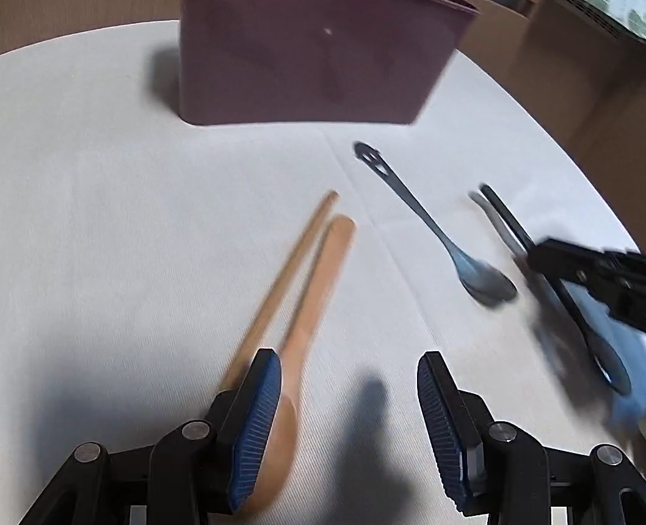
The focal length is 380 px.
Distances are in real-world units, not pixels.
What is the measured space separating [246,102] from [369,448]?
0.197m

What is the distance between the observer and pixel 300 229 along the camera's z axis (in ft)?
0.607

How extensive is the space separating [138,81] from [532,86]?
25.27 inches

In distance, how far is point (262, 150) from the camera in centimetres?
21.3

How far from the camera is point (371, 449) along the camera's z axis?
0.431 ft

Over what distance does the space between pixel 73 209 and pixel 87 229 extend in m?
0.017

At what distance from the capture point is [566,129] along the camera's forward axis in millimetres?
711

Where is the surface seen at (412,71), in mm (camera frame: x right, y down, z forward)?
(59, -129, 225)

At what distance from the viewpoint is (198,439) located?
0.074 m

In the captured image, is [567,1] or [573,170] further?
[567,1]

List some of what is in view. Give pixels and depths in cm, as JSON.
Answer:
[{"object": "white tabletop", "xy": [71, 245], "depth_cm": 14.7}, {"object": "black spoon", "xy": [587, 329], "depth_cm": 18.9}, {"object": "single wooden chopstick", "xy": [284, 275], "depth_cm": 16.7}, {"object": "wooden spoon", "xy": [306, 329], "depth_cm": 15.4}, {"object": "maroon utensil holder", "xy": [315, 55], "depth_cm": 19.6}, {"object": "dark metal spoon", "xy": [431, 229], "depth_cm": 20.9}]

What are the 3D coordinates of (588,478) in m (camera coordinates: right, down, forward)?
(0.057, 0.048, 0.057)

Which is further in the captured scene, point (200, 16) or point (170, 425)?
point (200, 16)

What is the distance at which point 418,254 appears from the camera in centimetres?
19.5

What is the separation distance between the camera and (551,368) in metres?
0.173

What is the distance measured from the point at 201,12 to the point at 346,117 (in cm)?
12.4

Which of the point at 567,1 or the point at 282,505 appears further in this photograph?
the point at 567,1

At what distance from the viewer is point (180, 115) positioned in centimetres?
21.3
